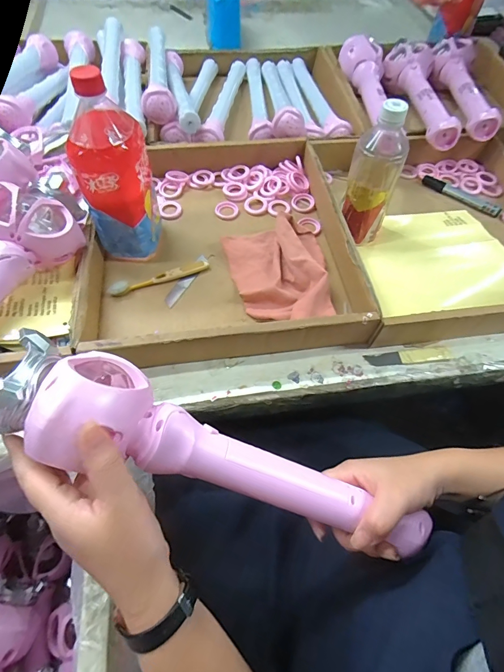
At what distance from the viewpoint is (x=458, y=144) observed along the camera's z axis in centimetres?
65.4

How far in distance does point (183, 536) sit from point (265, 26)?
119.0cm

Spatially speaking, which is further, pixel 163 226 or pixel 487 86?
pixel 487 86

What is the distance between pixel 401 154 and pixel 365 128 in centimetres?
21.1

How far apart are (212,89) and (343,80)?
0.29m

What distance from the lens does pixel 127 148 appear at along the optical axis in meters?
0.40

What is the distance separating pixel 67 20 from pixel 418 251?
105.8 cm

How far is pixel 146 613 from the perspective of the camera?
22.2 centimetres

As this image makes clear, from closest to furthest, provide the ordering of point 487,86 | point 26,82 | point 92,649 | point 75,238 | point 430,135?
1. point 92,649
2. point 75,238
3. point 430,135
4. point 26,82
5. point 487,86

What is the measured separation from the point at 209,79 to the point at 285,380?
2.264ft

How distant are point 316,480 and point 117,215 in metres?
0.37

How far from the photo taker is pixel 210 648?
0.815ft

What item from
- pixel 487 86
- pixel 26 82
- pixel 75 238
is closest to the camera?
pixel 75 238

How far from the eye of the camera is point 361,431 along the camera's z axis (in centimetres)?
52.7

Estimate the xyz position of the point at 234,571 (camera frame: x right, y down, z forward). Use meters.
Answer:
(-0.020, 0.265, 0.407)

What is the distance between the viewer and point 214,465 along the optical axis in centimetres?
28.3

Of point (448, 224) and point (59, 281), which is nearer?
point (59, 281)

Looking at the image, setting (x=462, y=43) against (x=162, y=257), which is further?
(x=462, y=43)

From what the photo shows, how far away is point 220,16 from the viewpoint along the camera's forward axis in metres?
0.79

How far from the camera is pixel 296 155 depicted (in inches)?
24.38

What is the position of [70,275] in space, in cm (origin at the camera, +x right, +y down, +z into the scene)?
(-23.4, -7.8, 46.5)

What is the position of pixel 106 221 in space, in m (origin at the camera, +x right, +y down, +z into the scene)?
(-0.184, -0.144, 0.456)

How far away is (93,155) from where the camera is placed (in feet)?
1.27
